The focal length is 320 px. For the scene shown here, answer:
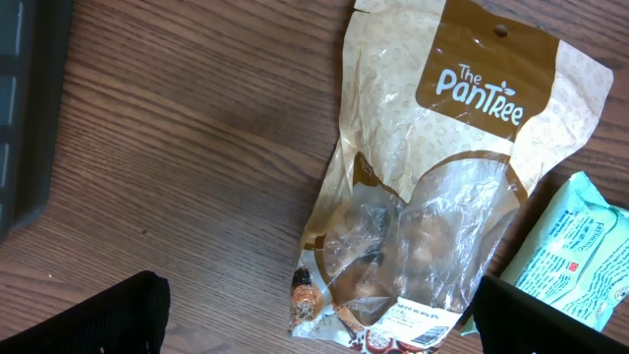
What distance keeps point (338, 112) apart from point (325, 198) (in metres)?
0.055

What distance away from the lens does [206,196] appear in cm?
22.1

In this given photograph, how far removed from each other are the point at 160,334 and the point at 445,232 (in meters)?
0.147

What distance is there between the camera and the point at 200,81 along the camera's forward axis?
0.203 m

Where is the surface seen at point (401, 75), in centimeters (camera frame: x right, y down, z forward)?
(4.3, -5.1, 15.9)

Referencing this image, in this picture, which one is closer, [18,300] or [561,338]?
[561,338]

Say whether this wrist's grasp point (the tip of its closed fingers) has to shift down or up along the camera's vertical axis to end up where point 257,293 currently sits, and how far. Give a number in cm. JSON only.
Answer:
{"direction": "down", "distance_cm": 5.2}

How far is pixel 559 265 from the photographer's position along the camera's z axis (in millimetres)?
189

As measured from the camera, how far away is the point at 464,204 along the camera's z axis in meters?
0.178

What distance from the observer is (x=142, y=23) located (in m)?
0.197

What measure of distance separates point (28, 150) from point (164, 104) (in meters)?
0.082

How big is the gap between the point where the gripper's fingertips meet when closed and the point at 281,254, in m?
0.136

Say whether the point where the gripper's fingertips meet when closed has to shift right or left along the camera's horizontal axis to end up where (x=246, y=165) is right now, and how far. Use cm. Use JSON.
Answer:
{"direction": "left", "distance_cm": 4.5}

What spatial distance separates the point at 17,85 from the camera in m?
0.163

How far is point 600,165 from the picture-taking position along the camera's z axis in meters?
0.200

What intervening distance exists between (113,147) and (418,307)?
221mm

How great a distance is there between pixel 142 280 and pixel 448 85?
153mm

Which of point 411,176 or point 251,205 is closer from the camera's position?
point 411,176

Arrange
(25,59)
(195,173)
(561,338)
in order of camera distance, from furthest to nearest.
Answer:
(195,173), (25,59), (561,338)

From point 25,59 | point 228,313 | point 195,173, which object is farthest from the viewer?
point 228,313

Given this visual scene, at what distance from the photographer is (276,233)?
22.4 cm

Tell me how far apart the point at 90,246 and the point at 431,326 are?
0.803 ft

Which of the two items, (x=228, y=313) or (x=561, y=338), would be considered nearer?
(x=561, y=338)

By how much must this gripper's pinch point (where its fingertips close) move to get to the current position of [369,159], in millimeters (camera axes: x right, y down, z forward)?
(30, -44, 79)

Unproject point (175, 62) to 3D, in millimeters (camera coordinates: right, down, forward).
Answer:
(-89, -73, 201)

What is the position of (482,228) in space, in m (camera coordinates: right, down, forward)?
(0.096, 0.029, 0.183)

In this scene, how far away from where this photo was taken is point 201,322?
246 millimetres
